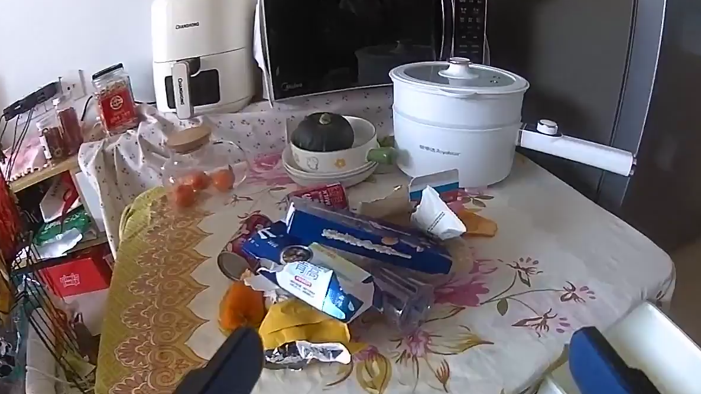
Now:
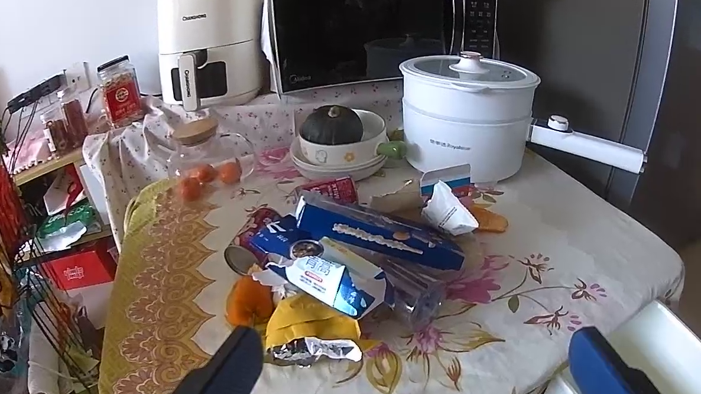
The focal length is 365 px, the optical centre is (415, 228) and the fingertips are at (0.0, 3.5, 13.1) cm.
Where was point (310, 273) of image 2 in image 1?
[300, 278]
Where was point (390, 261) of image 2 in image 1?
[379, 266]
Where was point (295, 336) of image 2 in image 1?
[286, 340]
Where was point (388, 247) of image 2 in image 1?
[377, 252]
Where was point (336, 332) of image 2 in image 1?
[326, 336]
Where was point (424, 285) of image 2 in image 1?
[412, 289]
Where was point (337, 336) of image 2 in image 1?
[327, 339]
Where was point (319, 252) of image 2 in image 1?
[308, 257]
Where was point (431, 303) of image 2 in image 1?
[420, 307]
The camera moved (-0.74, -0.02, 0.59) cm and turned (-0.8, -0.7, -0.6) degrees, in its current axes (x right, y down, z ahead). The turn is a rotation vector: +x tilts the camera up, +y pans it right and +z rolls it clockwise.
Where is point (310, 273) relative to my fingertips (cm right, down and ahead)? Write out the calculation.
Match in image 1: (300, 278)
Lens distortion: small
Without the rotation = (300, 278) rotated by (0.8, 0.7, 0.6) degrees = (305, 271)
Shift in x = 305 - 310 = -5 px, too small to triangulate
Depth by eye ≈ 29.2 cm
Right of the camera ≈ -8.6 cm
Down from the camera ≈ 3.8 cm
Offset = (right, down, depth) - fingertips = (-8.6, 3.8, 29.2) - (0.0, 3.5, 13.1) = (-8.6, 0.3, 16.1) cm
Would the fingertips close on that exact spot? no
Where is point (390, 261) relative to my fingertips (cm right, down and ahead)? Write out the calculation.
Match in image 1: (379, 266)
Lens distortion: small
Without the rotation = (379, 266) rotated by (0.8, 0.7, 0.6) degrees = (383, 260)
Shift in x = 383 - 390 = -7 px, too small to triangulate
Depth by eye ≈ 34.9 cm
Right of the camera = (x - centre x) * depth / focal length = (390 - 415) * 34.9 / 365 = -2.4 cm
Down from the camera = (y - centre y) * depth / focal length = (261 - 228) * 34.9 / 365 = 3.2 cm
Offset = (right, down, depth) - fingertips = (-2.4, 3.2, 34.9) - (0.0, 3.5, 13.1) = (-2.4, -0.3, 21.8) cm
Would the fingertips close on that exact spot? no
